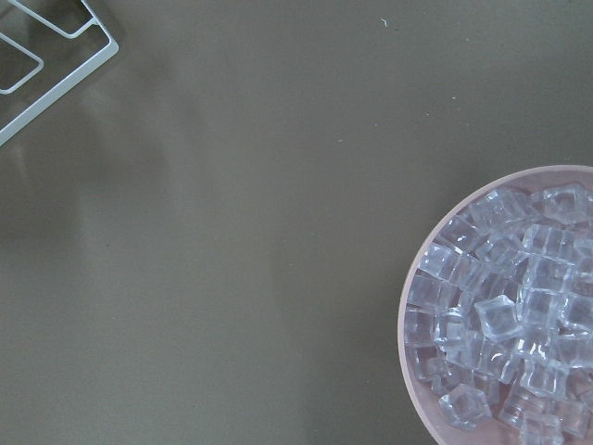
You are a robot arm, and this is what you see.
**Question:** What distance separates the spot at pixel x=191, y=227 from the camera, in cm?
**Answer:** Close to 35.9 centimetres.

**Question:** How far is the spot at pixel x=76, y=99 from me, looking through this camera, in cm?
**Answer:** Maybe 36.7 centimetres.

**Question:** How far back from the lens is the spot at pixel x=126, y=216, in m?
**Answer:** It's 0.361 metres away.

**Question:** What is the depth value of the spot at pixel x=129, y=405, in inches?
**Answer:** Roughly 14.0 inches.

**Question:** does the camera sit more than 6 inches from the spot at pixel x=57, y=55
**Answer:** Yes.

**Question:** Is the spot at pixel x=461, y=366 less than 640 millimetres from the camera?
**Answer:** Yes.

